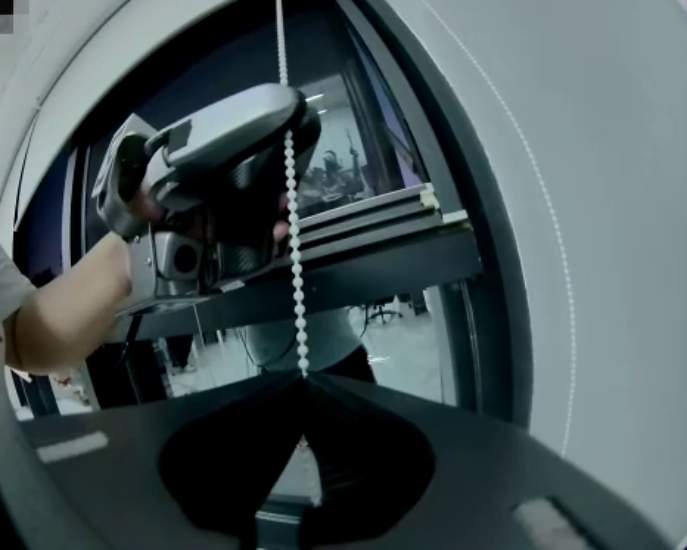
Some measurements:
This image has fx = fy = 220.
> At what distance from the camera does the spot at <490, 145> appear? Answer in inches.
Around 8.4 in.
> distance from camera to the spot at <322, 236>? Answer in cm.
The spot at <322, 236> sits about 28.7 cm away.
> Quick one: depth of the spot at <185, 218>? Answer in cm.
About 12.6 cm.
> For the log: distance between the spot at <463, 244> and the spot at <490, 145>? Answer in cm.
Looks like 12.5 cm.
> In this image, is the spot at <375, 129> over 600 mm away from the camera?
No.
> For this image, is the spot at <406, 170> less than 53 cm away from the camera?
Yes.
